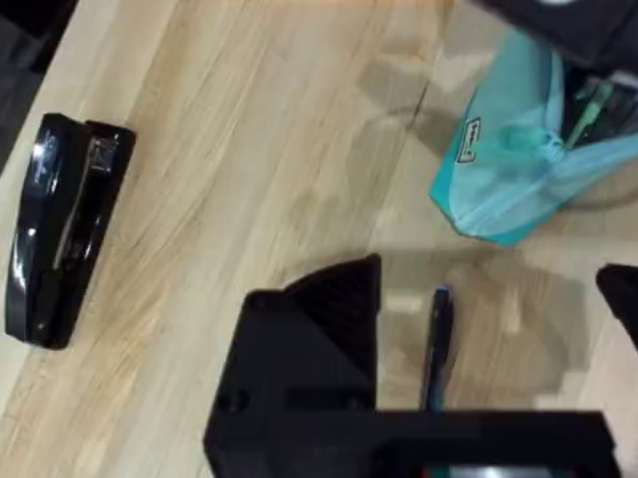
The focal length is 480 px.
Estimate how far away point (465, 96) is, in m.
0.39
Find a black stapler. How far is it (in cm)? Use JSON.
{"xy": [63, 227], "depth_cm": 36.1}
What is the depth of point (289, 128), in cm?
39.4
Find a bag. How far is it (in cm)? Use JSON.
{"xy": [519, 158], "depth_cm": 28.4}
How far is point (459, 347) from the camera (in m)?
0.36
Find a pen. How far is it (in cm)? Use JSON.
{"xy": [435, 348], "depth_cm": 35.7}
